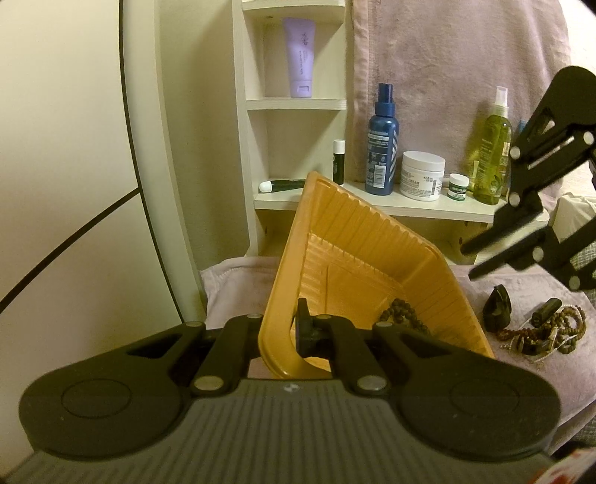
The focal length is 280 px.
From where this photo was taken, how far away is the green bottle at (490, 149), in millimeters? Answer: Approximately 313 millimeters.
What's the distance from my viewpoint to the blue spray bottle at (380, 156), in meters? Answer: Estimated at 0.340 meters.
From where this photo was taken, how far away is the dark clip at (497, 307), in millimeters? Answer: It's roughly 263 millimeters from the lens.
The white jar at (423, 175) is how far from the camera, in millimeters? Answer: Depth: 333 millimeters.
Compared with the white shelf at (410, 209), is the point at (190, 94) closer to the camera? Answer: no
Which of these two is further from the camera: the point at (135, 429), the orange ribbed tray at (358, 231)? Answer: Farther: the orange ribbed tray at (358, 231)
